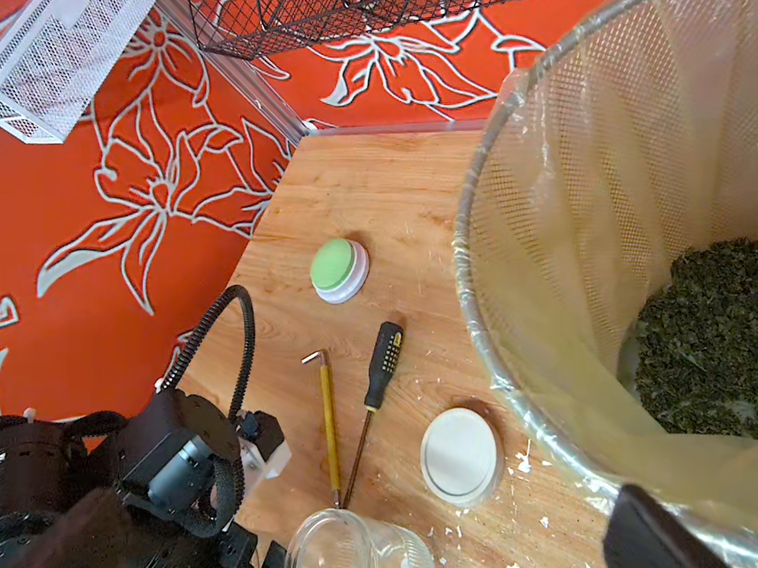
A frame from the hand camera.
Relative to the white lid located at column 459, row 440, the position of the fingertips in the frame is lower.
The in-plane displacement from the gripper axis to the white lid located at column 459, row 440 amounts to 87 millimetres right and 303 millimetres down.
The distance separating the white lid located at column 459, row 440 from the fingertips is 428 millimetres.
